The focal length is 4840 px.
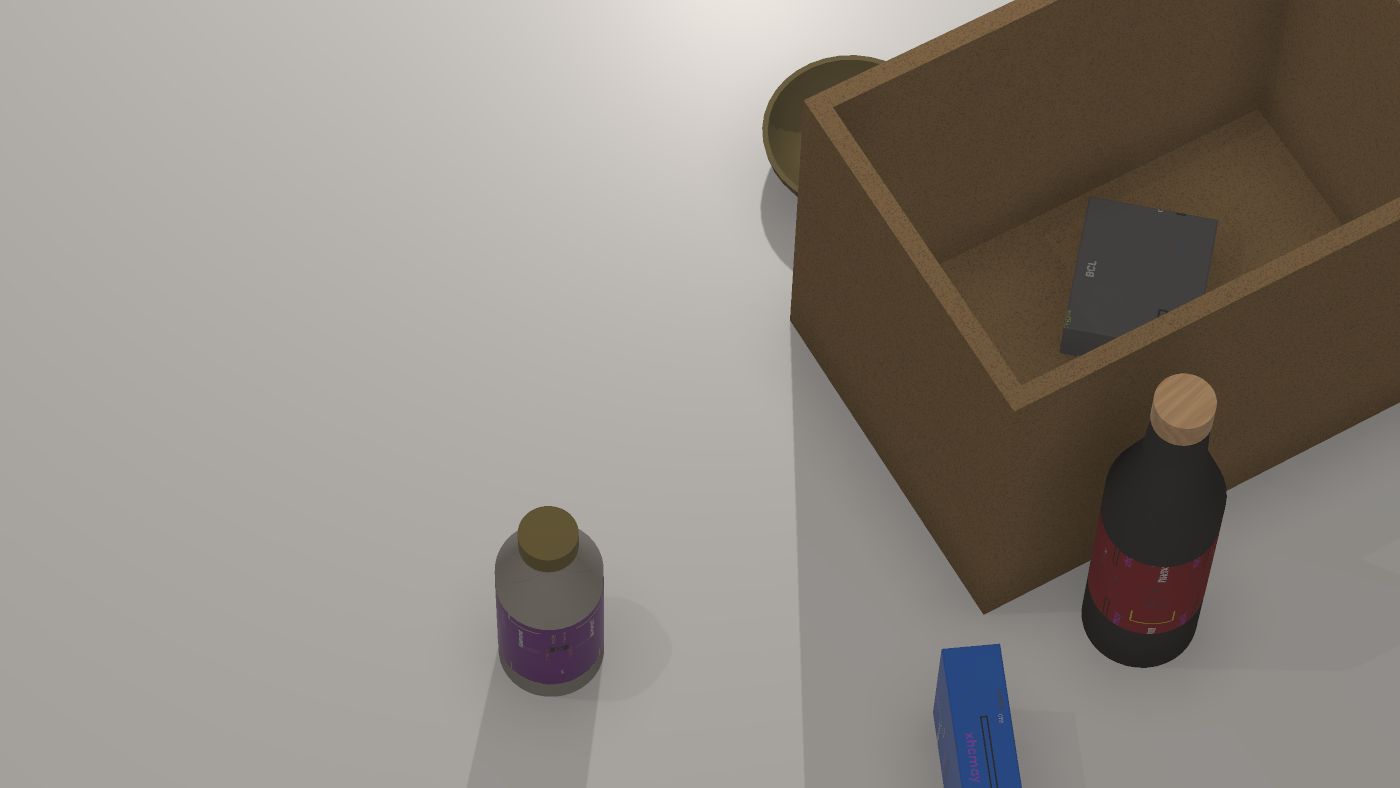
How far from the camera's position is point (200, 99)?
8.663 ft

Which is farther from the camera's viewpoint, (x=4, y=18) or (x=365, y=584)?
(x=4, y=18)

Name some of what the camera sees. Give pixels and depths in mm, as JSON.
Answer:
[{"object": "bottle", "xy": [550, 604], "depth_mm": 2387}]

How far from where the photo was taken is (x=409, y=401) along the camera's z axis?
255.2cm

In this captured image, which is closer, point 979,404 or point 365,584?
point 979,404

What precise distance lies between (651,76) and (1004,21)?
301 millimetres

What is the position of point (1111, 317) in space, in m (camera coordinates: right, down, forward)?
(0.217, -0.040, 2.546)

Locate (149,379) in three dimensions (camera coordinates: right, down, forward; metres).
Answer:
(-0.291, -0.008, 2.556)

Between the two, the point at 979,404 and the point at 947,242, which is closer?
the point at 979,404

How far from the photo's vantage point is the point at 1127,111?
2.562 meters

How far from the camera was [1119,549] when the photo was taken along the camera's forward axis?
2386 millimetres

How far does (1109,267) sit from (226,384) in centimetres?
47.1

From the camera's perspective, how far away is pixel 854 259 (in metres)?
2.427

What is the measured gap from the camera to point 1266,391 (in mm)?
2450

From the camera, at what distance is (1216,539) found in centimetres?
239.3

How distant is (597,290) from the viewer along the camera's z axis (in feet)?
8.485

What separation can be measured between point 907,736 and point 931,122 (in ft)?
1.026

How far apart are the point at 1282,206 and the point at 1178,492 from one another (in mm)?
324
